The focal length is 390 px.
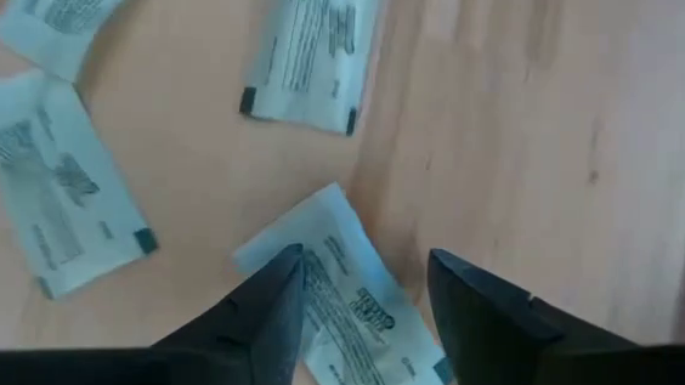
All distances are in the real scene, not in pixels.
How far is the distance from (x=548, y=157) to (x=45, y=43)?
145 millimetres

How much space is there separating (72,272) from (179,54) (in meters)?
0.067

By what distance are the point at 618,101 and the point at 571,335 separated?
0.083 metres

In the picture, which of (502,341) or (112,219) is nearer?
(502,341)

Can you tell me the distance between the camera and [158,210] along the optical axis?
0.108 metres

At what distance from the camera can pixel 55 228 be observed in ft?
0.349

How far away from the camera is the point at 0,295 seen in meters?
0.105

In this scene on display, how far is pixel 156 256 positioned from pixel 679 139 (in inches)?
5.94

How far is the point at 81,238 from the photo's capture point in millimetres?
106

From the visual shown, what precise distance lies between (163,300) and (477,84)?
0.348 feet

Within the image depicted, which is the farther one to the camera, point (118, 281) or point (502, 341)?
point (118, 281)

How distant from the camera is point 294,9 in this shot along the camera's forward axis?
0.111 m

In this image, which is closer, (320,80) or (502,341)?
(502,341)

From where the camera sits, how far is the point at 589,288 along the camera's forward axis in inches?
4.37

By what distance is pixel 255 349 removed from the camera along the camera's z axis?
0.063 m

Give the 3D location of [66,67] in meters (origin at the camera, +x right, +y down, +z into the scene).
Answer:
(-0.077, -0.035, 0.108)

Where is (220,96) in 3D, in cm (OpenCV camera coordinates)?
(-3.4, -2.7, 11.0)

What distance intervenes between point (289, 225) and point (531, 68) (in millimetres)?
81

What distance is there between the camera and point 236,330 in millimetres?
63

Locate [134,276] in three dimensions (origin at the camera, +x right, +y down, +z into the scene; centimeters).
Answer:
(-5.7, 2.3, 10.7)

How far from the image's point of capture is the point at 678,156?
0.372ft
